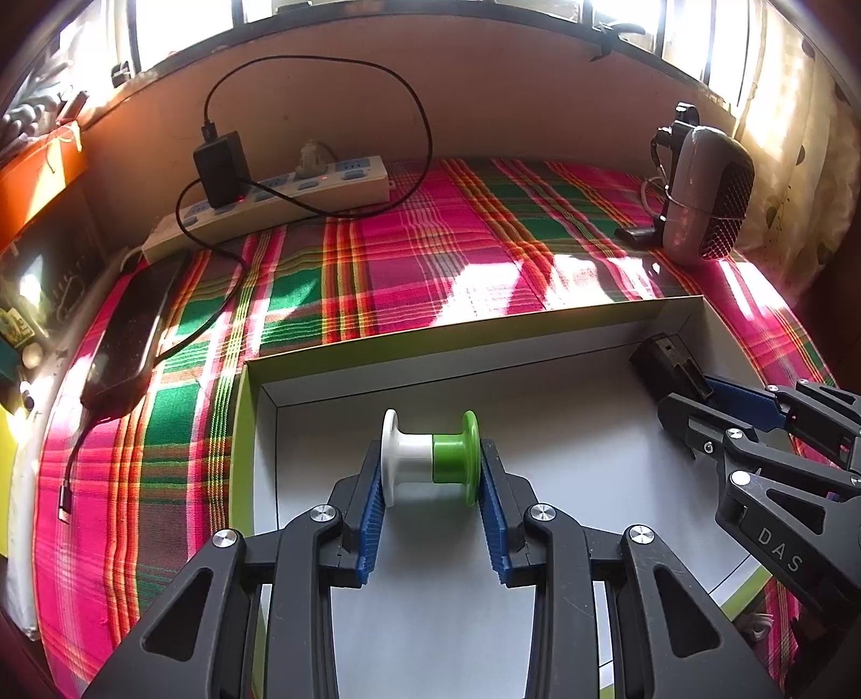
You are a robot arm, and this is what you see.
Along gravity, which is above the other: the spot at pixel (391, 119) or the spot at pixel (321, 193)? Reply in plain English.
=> Of the spot at pixel (391, 119) and the spot at pixel (321, 193), the spot at pixel (391, 119) is higher.
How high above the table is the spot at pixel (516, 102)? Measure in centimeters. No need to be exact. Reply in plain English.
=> Measured up from the table, the spot at pixel (516, 102) is at 8 cm.
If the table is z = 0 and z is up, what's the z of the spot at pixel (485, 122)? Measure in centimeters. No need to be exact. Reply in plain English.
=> Measured up from the table, the spot at pixel (485, 122) is at 5 cm.
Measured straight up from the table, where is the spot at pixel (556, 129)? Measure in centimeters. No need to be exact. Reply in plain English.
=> Measured up from the table, the spot at pixel (556, 129) is at 5 cm.
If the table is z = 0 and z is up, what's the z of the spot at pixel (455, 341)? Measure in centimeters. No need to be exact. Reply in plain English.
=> Measured up from the table, the spot at pixel (455, 341) is at 3 cm.
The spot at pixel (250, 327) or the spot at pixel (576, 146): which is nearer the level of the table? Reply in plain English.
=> Of the spot at pixel (250, 327) and the spot at pixel (576, 146), the spot at pixel (250, 327) is lower.
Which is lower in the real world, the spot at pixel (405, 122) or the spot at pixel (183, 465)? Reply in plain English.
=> The one that's lower is the spot at pixel (183, 465).
